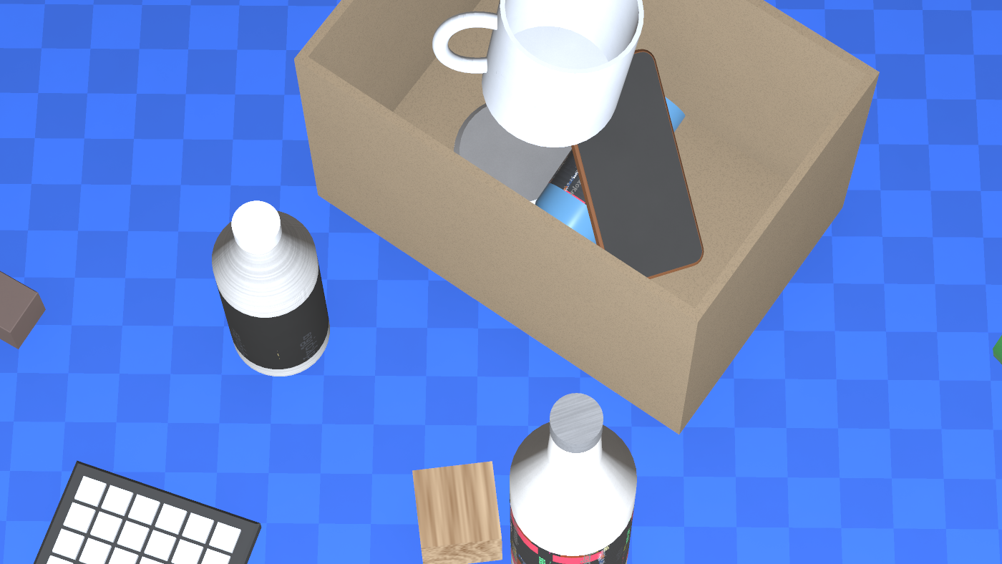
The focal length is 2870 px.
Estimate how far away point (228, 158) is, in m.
1.986
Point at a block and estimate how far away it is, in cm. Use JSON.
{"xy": [458, 514], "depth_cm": 184.0}
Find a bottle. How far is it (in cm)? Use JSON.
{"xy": [271, 290], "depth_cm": 179.4}
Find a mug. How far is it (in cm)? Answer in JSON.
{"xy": [540, 86], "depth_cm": 174.6}
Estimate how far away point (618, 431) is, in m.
1.914
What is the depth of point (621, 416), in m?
1.917
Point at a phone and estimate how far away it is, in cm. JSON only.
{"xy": [640, 180], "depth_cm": 185.5}
